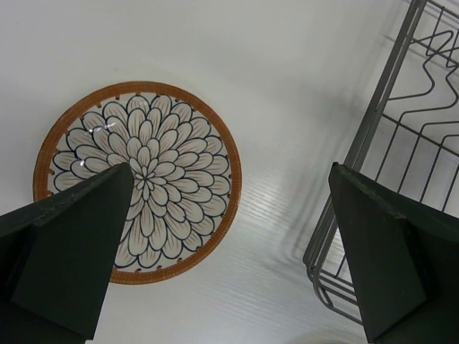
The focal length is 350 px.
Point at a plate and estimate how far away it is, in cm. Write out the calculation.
Location: (148, 124)
Edges: (74, 104), (212, 248)
Span in the image = √((212 − 74)² + (248 − 104)²) = 199 px
Actual span ≈ 20.3 cm
Depth = focal length × actual span ÷ span in the image = 350 × 20.3 ÷ 199 = 35.7 cm
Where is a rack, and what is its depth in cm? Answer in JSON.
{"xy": [453, 84], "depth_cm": 45.6}
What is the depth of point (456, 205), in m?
0.431
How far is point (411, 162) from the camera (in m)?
0.431
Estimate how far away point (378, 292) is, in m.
0.095
